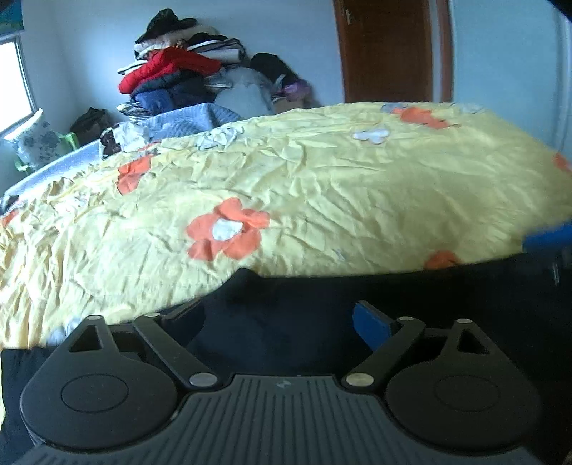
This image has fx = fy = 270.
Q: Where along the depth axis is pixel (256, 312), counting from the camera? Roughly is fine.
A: approximately 0.18 m
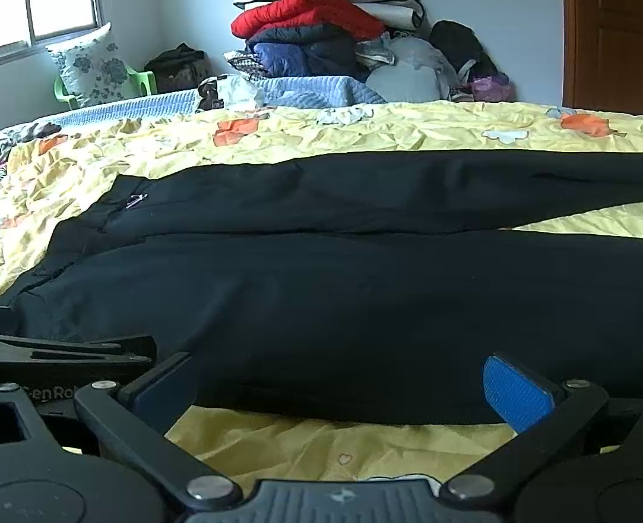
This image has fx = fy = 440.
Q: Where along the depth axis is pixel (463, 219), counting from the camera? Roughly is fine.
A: approximately 0.36 m
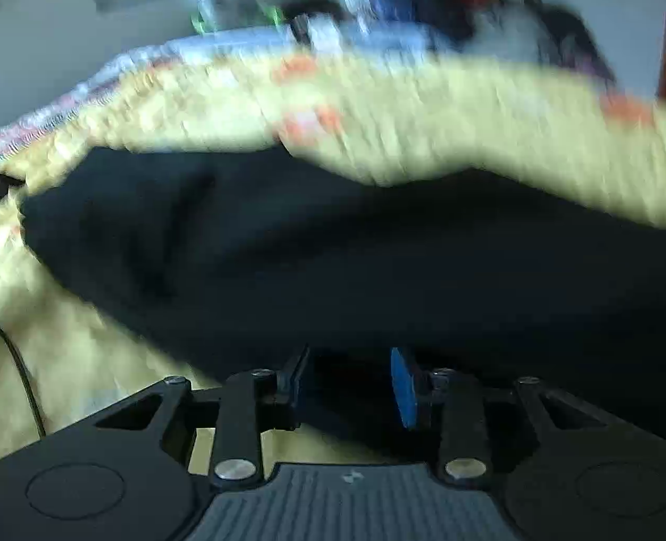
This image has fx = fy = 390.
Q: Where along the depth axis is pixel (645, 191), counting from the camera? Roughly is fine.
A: approximately 0.25 m
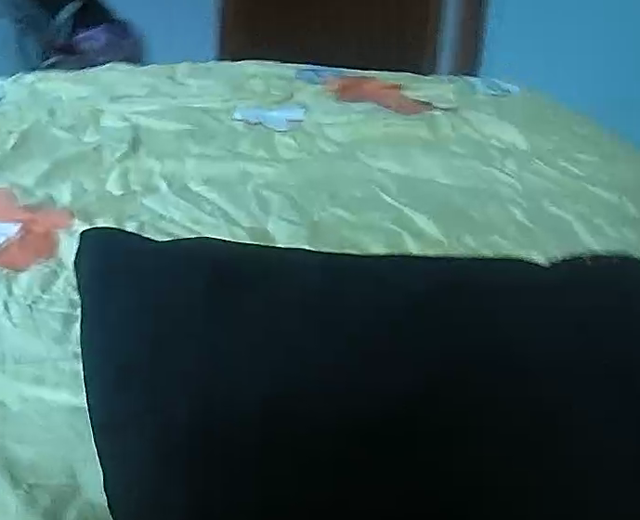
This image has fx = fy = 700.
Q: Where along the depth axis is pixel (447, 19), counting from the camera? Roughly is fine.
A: approximately 2.57 m
